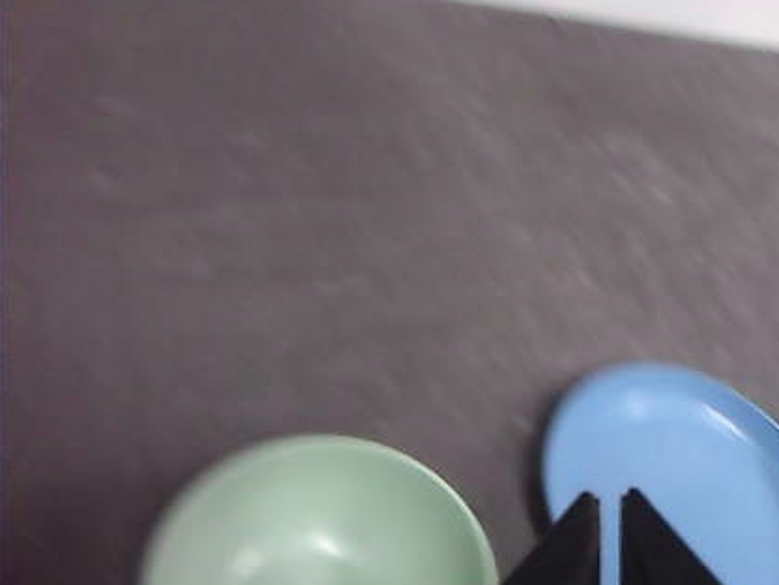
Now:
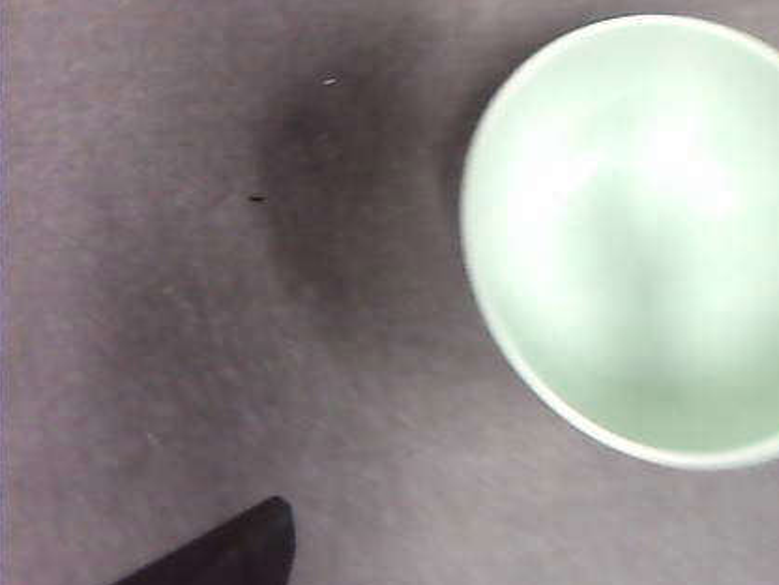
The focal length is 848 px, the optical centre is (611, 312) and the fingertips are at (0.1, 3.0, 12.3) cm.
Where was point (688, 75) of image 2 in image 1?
[337, 482]
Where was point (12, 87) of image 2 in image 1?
out of view
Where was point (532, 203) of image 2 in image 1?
out of view
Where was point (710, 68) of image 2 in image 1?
[355, 474]
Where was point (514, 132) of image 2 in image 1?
[187, 549]
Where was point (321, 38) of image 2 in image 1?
[25, 507]
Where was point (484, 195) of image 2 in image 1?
out of view
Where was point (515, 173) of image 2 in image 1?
[191, 578]
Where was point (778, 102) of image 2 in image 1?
[411, 488]
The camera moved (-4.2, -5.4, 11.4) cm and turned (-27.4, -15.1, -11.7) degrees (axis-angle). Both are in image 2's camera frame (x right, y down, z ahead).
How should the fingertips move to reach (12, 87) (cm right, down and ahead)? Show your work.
In image 1: out of view, so can't triangulate
Depth by eye: about 25.8 cm
Right of the camera = (x - centre x) * depth / focal length = (12 - 611) * 25.8 / 848 = -18.2 cm
Down from the camera = (y - centre y) * depth / focal length = (87 - 312) * 25.8 / 848 = -6.8 cm
Offset = (right, down, depth) - fingertips = (-18.2, -6.8, 25.8) - (0.1, 3.0, 12.3) = (-18.3, -9.8, 13.5) cm
If I closed now, would that point be between the fingertips? no
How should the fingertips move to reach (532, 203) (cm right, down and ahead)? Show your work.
In image 1: out of view, so can't triangulate
Depth by eye: about 27.9 cm
Right of the camera = (x - centre x) * depth / focal length = (532 - 611) * 27.9 / 848 = -2.6 cm
Down from the camera = (y - centre y) * depth / focal length = (203 - 312) * 27.9 / 848 = -3.6 cm
Offset = (right, down, depth) - fingertips = (-2.6, -3.6, 27.9) - (0.1, 3.0, 12.3) = (-2.7, -6.6, 15.6) cm
If I closed now, would that point be between the fingertips? no
